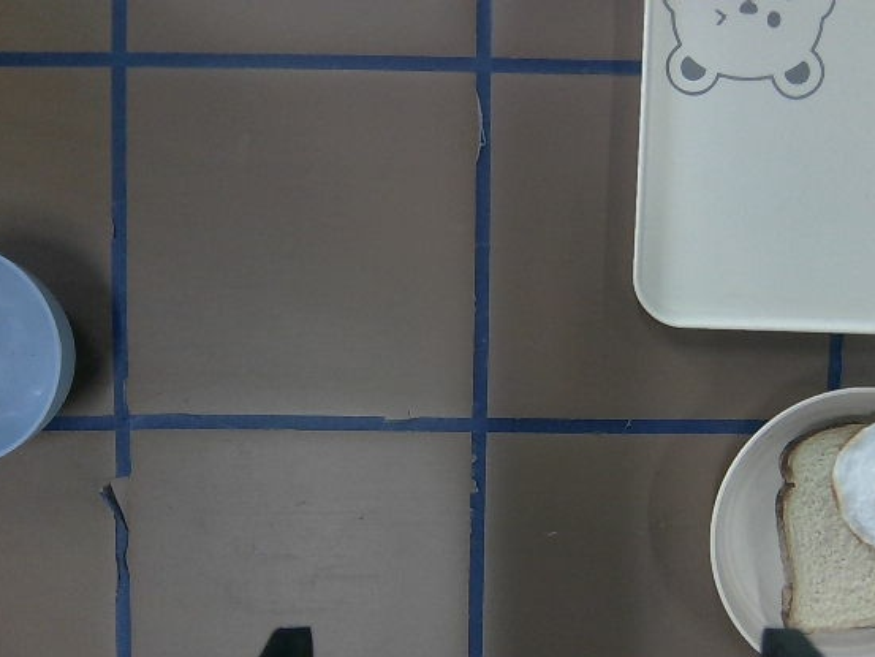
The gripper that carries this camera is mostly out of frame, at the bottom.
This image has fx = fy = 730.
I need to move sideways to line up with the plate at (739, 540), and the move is 16.3 cm to the right.
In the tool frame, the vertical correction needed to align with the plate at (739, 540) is 8.6 cm down.
